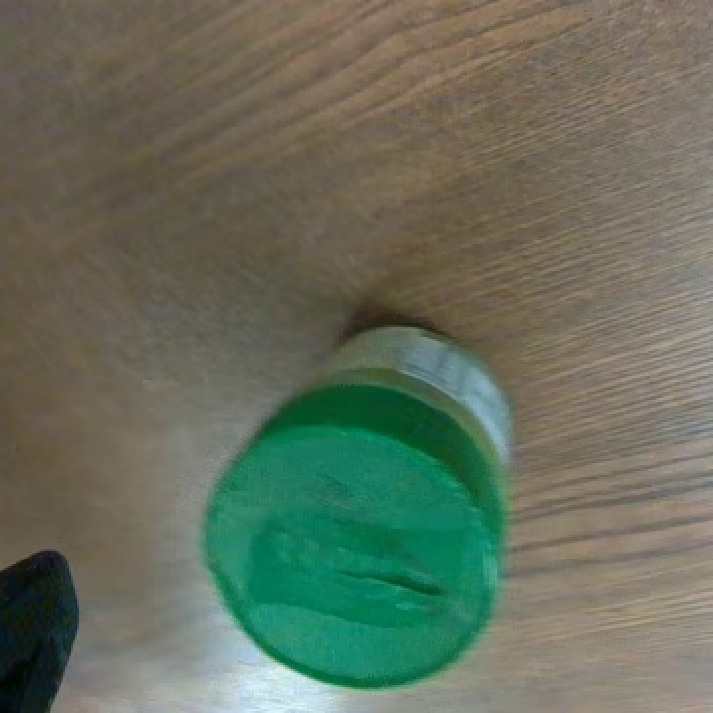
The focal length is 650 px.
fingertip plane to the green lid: 3 centimetres
